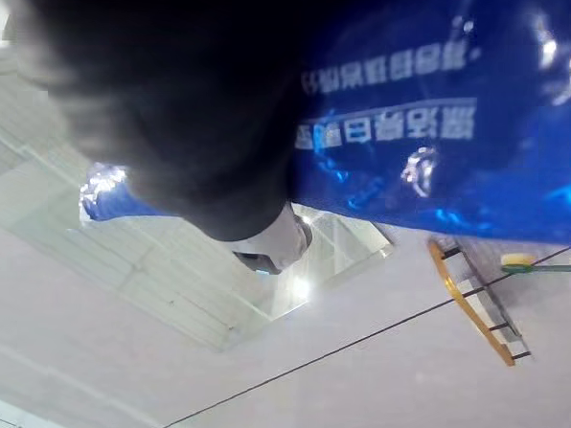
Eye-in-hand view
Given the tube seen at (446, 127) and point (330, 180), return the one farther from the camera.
point (330, 180)
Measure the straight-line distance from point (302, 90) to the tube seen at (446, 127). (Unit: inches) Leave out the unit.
1.3
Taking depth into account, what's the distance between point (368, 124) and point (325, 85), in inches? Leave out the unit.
0.5
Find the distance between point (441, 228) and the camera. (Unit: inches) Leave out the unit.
2.7
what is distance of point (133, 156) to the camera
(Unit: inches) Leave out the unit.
2.4
